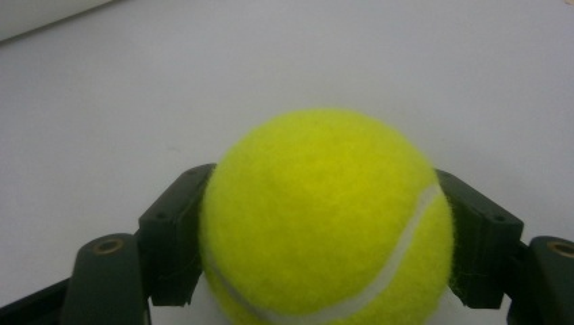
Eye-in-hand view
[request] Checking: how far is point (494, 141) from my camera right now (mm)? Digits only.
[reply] 145
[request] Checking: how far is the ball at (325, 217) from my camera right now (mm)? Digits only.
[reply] 57
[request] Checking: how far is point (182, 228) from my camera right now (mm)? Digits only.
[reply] 65
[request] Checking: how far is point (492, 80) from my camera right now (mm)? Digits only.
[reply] 168
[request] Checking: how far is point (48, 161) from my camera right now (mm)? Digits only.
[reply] 139
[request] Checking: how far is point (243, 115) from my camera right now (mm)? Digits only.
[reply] 154
